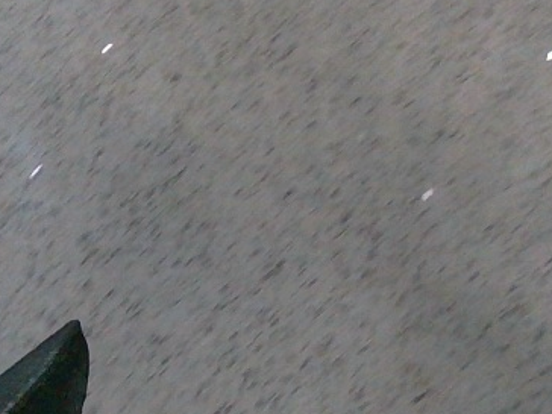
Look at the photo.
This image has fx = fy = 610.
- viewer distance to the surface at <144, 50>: 0.273m
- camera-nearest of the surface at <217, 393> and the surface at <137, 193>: the surface at <217, 393>
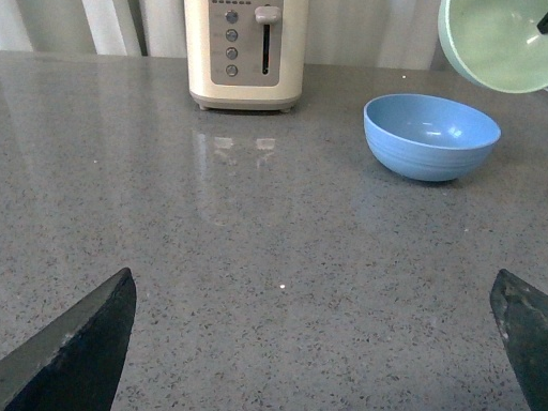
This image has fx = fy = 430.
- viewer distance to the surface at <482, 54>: 0.424m
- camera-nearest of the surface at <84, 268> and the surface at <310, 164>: the surface at <84, 268>
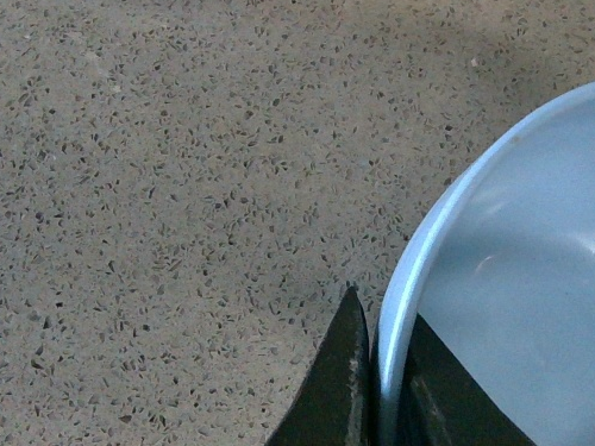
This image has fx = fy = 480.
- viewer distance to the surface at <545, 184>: 0.115m
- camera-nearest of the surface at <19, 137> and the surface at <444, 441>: the surface at <444, 441>
